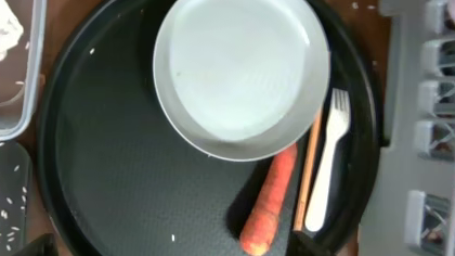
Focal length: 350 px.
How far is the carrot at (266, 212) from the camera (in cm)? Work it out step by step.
Physical size ~ 12.1 cm
Edges: (249, 254), (295, 146)
Size in the image = sqrt((295 - 249)**2 + (254 - 146)**2) = 117 px
Depth = focal length * physical size / size in the image = 350 * 12.1 / 117 = 36.2 cm
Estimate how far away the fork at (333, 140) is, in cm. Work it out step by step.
Physical size ~ 16.0 cm
Edges: (315, 232), (344, 91)
Size in the image = sqrt((344 - 315)**2 + (232 - 91)**2) = 144 px
Depth = focal length * physical size / size in the image = 350 * 16.0 / 144 = 38.9 cm
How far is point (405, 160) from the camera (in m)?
0.361
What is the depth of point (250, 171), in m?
0.379
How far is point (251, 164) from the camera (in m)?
0.379
